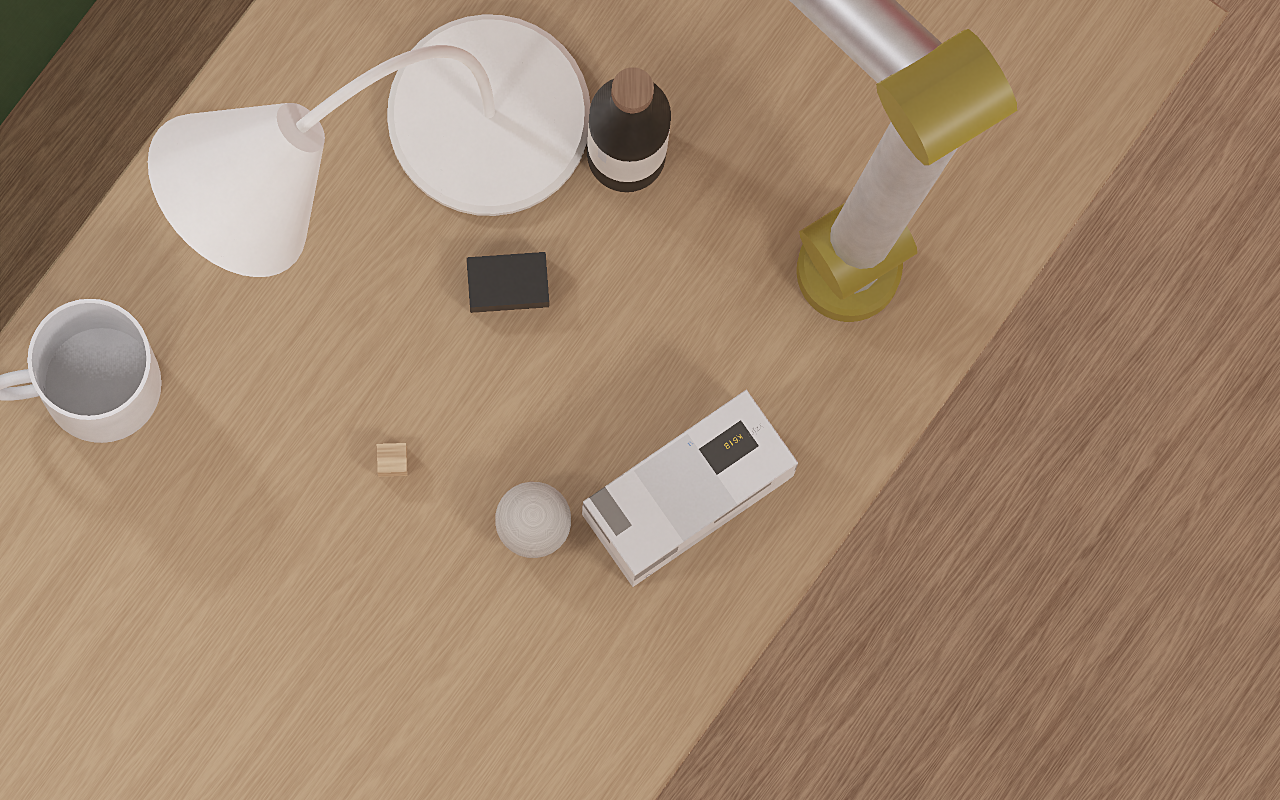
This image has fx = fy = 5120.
Now find how far the ball @ (533, 519) is from the spot at (493, 94). No need to be exact.
0.3m.
Find the depth of the ball @ (533, 519). No need to be exact.
3.8m.
Depth to the box @ (689, 488), please. No need to be exact.
3.8m.
depth of the mug @ (90, 371)
No need to be exact.
3.8m.
What's the camera depth reading for the cube @ (392, 459)? No need to be exact.
3.8m.
Find the depth of the spot at (225, 240). No need to be exact.
3.5m.
